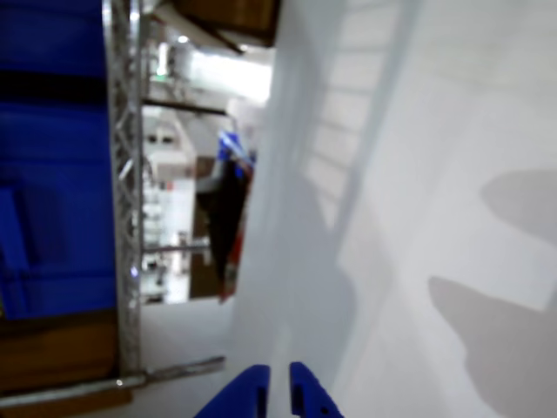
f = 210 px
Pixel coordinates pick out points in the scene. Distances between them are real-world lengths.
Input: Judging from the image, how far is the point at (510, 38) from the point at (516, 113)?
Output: 3.6 centimetres.
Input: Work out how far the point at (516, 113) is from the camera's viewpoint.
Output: 10.0 centimetres.
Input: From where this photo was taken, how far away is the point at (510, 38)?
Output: 9.8 centimetres.
